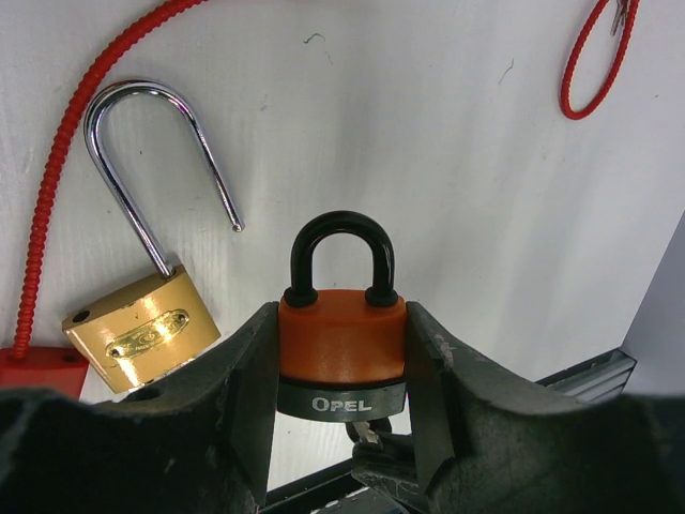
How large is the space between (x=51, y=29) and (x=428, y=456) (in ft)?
0.599

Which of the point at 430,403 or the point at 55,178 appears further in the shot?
the point at 55,178

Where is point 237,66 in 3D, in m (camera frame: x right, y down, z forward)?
(-0.049, -0.082, 0.180)

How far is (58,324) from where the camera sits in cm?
18.6

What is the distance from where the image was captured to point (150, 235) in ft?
0.614

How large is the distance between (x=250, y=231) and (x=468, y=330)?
22.2 centimetres

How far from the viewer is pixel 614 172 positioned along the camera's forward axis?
1.229ft

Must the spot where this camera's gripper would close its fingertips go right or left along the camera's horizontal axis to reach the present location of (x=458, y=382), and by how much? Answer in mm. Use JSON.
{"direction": "right", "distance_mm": 23}

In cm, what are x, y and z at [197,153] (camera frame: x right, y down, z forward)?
(-6.8, -4.6, 18.6)

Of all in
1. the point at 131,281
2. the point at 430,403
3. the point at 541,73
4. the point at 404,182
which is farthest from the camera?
the point at 541,73

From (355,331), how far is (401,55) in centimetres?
16.1

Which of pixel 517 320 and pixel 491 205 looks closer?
pixel 491 205

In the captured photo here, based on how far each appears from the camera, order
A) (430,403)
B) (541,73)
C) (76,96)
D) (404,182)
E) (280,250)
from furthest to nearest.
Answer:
(541,73) > (404,182) > (280,250) > (76,96) > (430,403)

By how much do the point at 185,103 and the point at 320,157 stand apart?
0.233 ft

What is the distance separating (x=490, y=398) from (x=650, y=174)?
1.481ft

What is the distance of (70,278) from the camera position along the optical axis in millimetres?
180

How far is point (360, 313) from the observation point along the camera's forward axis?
0.126m

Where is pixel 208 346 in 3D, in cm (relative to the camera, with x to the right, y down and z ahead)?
(-7.3, 4.6, 21.4)

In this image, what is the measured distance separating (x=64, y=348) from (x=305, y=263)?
139mm

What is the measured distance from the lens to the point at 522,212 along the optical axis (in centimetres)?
32.9

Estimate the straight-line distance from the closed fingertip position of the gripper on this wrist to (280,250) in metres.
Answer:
0.090

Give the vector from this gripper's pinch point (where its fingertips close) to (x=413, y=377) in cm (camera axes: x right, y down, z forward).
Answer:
(2.1, 1.5, -3.0)

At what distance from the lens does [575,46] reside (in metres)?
0.277

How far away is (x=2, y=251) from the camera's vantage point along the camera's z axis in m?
0.163

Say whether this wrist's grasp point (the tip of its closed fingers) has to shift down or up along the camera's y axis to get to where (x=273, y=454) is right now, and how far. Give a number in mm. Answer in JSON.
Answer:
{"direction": "down", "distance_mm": 123}

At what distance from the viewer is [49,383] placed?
0.177 metres

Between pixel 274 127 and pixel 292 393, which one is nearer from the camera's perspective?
pixel 292 393
